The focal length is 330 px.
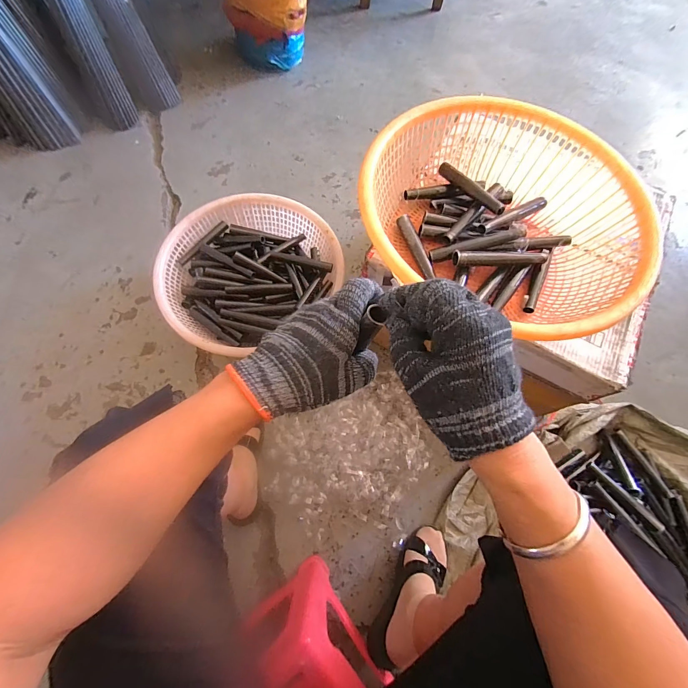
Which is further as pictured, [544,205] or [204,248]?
[204,248]

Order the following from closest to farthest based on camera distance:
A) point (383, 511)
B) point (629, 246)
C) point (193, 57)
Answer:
point (629, 246) → point (383, 511) → point (193, 57)

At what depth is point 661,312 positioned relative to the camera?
86.2 centimetres

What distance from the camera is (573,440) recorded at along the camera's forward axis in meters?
0.688

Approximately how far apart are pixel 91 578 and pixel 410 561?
569 millimetres

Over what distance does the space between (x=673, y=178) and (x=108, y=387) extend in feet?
5.626

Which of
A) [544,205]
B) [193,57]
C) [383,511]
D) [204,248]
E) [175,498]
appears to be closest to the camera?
[175,498]

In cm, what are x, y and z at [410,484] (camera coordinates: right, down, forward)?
(13.8, 29.2, 68.6)

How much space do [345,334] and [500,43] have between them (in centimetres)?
155.6

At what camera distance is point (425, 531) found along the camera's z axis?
65.5 centimetres

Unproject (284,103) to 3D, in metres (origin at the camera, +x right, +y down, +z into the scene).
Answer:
(-0.195, -0.784, 1.071)

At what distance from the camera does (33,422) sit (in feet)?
2.343

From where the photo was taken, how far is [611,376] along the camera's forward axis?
497 millimetres

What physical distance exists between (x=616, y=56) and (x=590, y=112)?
343 mm

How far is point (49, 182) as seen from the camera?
3.087 ft

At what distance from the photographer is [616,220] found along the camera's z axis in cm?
49.3

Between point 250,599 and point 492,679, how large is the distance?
1.374 feet

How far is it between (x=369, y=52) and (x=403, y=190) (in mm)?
981

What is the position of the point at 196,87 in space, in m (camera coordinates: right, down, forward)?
(-0.482, -0.841, 1.078)

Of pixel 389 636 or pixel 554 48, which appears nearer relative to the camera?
pixel 389 636

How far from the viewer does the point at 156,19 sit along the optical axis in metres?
1.153

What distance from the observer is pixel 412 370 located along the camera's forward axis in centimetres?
22.0

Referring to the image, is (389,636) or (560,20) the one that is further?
(560,20)
